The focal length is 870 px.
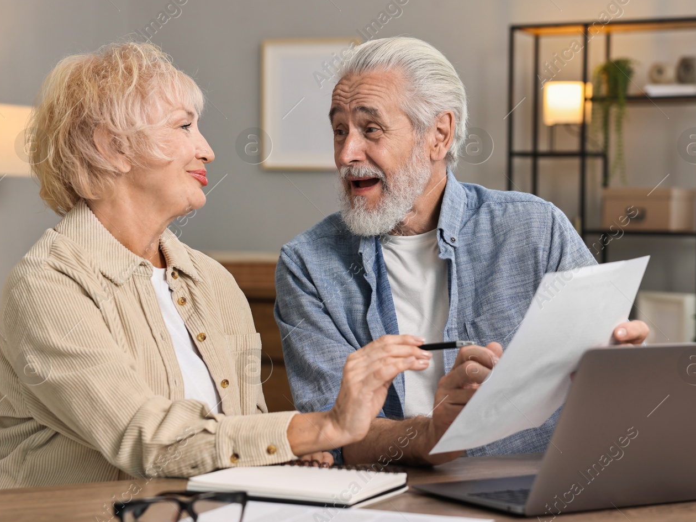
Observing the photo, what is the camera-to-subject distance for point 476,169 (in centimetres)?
478

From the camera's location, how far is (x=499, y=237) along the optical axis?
1.77m

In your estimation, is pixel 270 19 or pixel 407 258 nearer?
pixel 407 258

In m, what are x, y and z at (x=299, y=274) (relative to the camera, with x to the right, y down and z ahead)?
(-0.10, 0.03, 1.77)

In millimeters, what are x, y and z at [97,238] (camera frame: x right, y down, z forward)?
(-416, -37, 1458)

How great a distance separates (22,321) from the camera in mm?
1285

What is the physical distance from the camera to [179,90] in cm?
161

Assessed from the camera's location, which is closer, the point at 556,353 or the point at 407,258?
the point at 556,353

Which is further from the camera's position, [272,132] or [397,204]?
[272,132]

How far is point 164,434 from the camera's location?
1163mm

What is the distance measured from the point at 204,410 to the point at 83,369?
178 mm

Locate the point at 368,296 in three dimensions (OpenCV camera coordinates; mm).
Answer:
(41, 72, 1758)

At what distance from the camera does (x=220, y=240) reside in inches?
206

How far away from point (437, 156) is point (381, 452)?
0.74 meters

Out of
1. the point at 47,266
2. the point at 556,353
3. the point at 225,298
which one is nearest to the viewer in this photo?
the point at 556,353

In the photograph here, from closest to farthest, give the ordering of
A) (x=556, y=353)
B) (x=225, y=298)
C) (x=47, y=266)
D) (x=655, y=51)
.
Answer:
(x=556, y=353)
(x=47, y=266)
(x=225, y=298)
(x=655, y=51)

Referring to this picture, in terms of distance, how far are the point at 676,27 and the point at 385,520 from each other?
155 inches

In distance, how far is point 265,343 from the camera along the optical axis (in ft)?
13.4

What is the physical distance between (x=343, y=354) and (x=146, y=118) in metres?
0.57

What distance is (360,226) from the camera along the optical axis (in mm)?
1792

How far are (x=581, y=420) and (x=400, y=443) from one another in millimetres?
484

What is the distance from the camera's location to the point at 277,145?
5.11 metres

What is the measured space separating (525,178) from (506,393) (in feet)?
12.3
